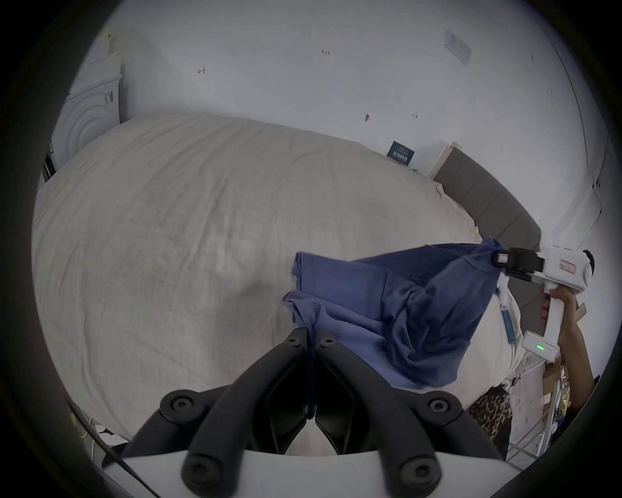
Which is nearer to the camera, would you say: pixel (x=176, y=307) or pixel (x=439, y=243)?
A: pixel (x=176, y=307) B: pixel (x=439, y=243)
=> A: pixel (x=176, y=307)
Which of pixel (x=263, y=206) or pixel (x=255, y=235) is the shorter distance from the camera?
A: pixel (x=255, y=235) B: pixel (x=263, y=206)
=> A: pixel (x=255, y=235)
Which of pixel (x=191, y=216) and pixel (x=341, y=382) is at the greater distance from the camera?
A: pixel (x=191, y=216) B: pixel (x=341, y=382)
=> A: pixel (x=191, y=216)
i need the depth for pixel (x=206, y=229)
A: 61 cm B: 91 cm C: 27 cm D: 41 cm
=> C: 27 cm
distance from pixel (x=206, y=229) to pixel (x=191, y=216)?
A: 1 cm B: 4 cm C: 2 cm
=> B: 4 cm
